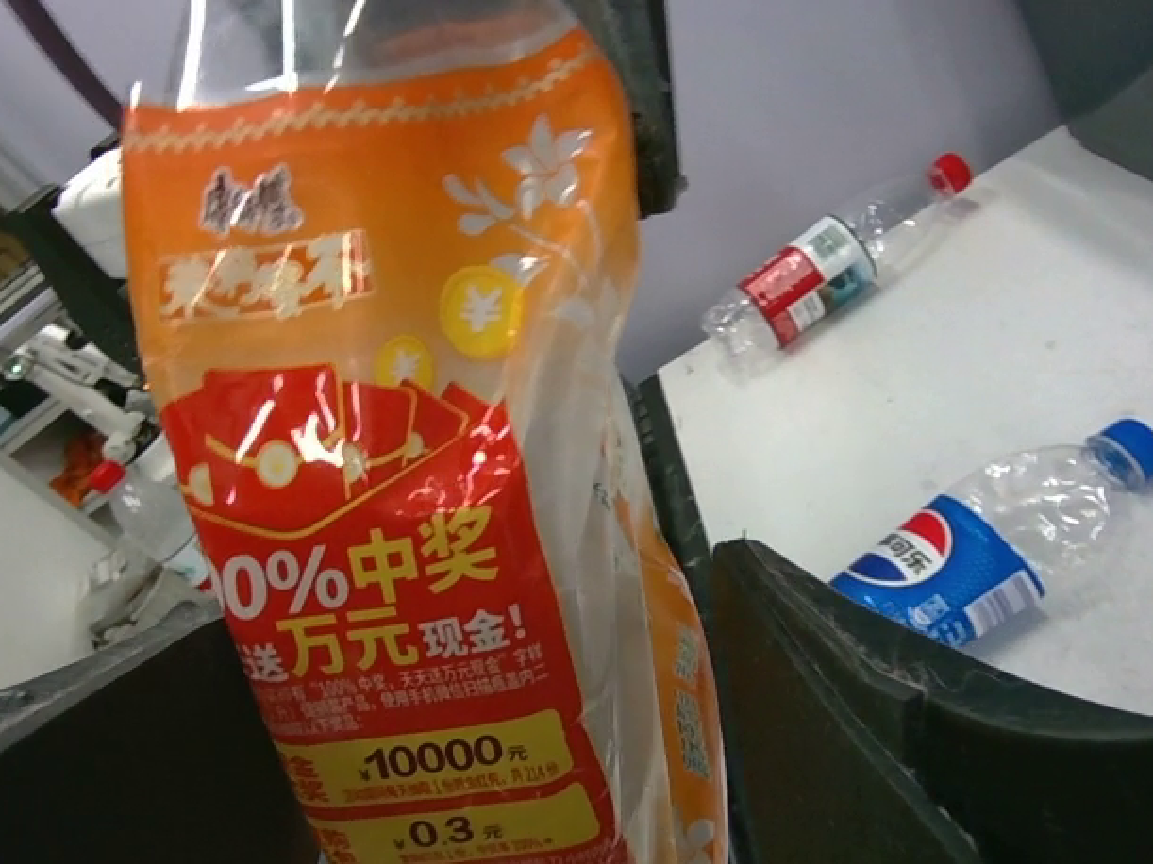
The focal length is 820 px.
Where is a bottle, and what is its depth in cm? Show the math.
Position in the image: (1004, 546)
Edge pixels: (976, 472), (1040, 600)
Size in the image = √((1040 − 976)² + (600 − 472)²) = 143 px
Actual size ≈ 6.6 cm
Distance from the camera = focal length × actual size / size in the image = 820 × 6.6 / 143 = 37.8 cm
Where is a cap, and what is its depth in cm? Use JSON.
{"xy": [1125, 444], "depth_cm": 38.9}
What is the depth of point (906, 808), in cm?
7.6
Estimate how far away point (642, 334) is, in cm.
77.6
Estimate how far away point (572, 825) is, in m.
0.08
